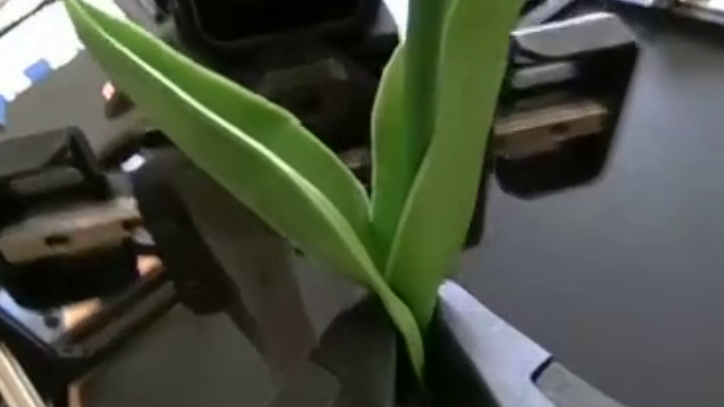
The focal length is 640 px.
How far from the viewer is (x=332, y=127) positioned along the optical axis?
17.5 cm

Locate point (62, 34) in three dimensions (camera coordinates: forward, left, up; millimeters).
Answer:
(3077, 1447, 815)

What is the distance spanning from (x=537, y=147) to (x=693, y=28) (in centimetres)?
54.3

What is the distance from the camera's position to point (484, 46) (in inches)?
3.64

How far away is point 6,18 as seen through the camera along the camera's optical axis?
2.932 meters

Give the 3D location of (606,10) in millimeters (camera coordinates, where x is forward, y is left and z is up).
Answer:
(711, -274, 215)

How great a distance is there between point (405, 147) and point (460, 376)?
0.124 feet

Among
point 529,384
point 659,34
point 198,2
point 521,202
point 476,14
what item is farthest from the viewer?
point 659,34

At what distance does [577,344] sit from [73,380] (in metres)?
0.524

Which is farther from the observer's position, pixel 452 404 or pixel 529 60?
pixel 529 60

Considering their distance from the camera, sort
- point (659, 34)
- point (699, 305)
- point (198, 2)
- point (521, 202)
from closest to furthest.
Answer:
1. point (198, 2)
2. point (699, 305)
3. point (521, 202)
4. point (659, 34)

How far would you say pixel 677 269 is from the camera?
17.77 inches

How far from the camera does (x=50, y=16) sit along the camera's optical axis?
3.027 metres

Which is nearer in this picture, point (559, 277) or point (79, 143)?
point (79, 143)

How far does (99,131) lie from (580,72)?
0.970 metres

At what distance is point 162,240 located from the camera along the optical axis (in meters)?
0.155

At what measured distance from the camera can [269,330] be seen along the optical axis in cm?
14.6

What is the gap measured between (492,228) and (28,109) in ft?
3.628

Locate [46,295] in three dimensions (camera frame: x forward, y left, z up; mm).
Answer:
(185, 91, -26)

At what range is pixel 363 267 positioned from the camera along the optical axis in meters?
0.096

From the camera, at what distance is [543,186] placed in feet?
0.694

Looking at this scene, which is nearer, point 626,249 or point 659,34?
point 626,249

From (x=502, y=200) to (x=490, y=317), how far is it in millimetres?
506
